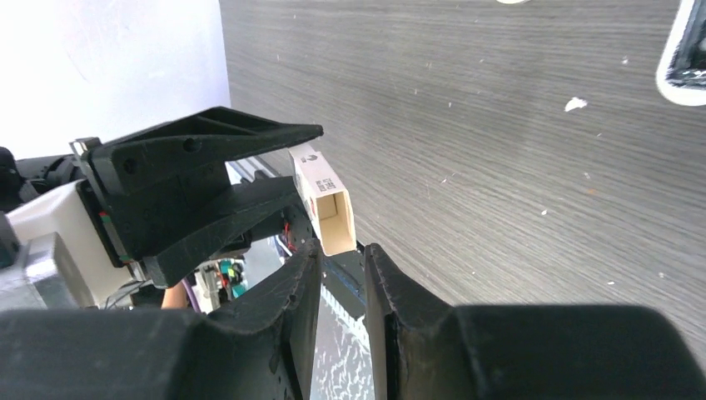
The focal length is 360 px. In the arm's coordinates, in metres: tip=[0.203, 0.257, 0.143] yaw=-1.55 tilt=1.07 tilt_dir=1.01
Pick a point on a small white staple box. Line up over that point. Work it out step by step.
Small white staple box: pixel (322, 191)
Where the gripper would land: (526, 190)
Error right in the picture ≈ -0.018 m
Error up in the picture ≈ 0.020 m
Picture right, in the arm's axes = (cos(yaw), sin(yaw)) = (cos(-1.55), sin(-1.55)) = (0.021, -1.000)
Picture up, in the arm's axes = (-sin(yaw), cos(yaw)) = (1.000, 0.021)
Move = error right * picture right + error up * picture up = -0.018 * (0.021, -1.000) + 0.020 * (1.000, 0.021) = (0.020, 0.018) m
Target = tip + move = (0.203, 0.257) + (0.020, 0.018) = (0.223, 0.275) m
Length of the move = sqrt(0.020^2 + 0.018^2) = 0.027 m
Already lined up (within 0.02 m)? 0.027 >= 0.02, so no
